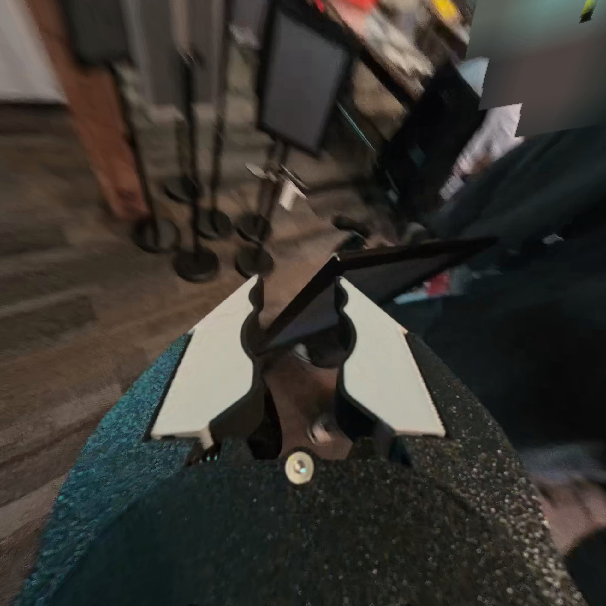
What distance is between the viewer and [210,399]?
0.069m

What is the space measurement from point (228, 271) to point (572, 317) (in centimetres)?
147.2

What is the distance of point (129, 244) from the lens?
141.1 centimetres

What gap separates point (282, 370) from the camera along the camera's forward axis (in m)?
1.376

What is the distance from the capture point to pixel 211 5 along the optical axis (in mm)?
641

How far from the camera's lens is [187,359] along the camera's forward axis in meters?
0.081

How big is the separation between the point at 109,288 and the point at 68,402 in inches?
20.99

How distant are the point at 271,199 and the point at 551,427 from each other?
3.765 ft

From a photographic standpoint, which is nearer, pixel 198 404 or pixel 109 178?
pixel 198 404

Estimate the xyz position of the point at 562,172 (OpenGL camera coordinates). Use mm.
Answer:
(328, 166, -322)

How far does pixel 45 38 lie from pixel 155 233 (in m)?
0.767

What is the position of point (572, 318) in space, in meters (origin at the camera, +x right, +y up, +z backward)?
(0.298, -0.017, -0.282)

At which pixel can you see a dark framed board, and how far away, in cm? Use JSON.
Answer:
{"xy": [301, 88], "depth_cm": 77.5}

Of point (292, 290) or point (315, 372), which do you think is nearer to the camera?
point (315, 372)

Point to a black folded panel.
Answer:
(314,314)

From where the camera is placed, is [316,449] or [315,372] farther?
[315,372]

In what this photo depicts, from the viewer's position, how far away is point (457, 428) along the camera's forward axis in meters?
0.063

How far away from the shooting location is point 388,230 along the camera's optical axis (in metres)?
2.209

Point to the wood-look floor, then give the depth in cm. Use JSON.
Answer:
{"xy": [65, 328], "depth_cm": 114.5}

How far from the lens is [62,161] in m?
1.492
